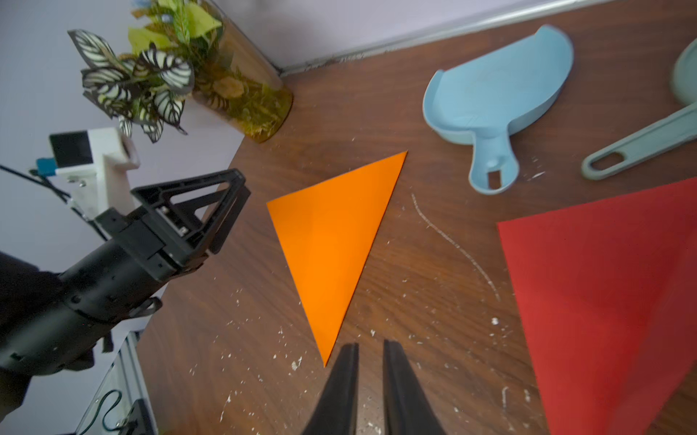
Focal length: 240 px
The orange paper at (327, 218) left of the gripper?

Yes.

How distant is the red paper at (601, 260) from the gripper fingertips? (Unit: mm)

205 mm.

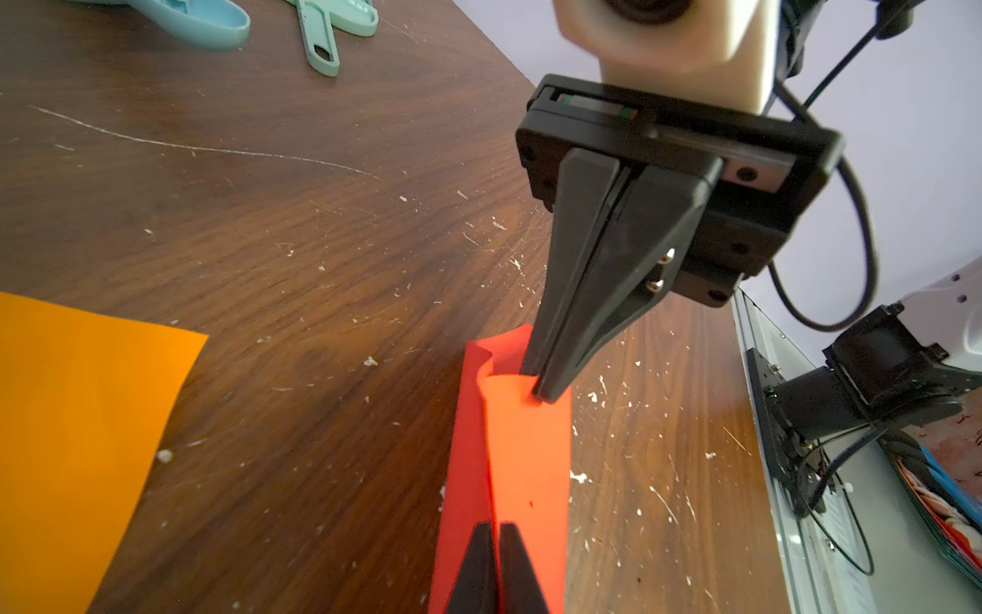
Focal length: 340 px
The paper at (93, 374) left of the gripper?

Yes.

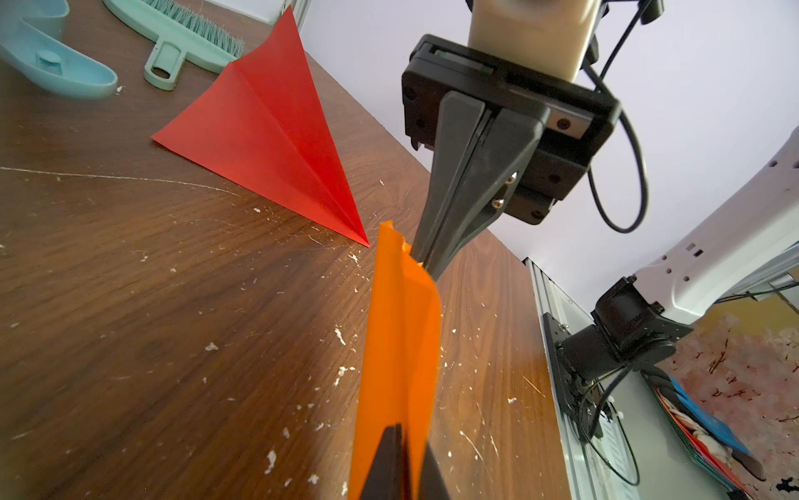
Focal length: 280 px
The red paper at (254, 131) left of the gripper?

Yes.

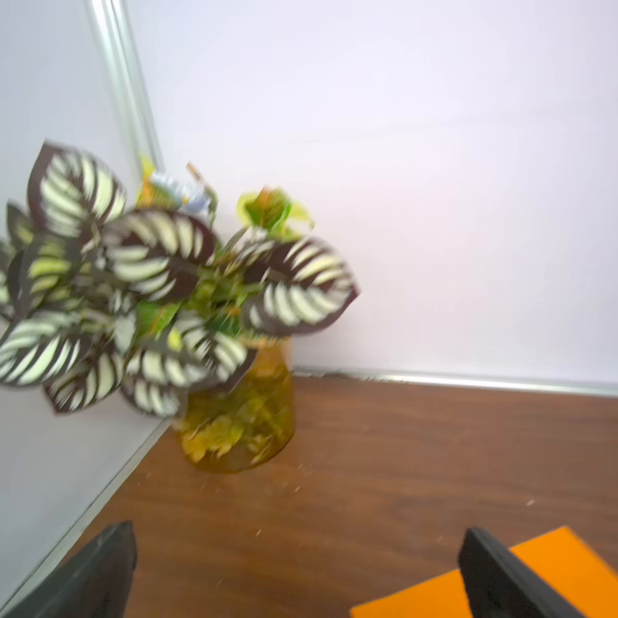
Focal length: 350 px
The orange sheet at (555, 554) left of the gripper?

No.

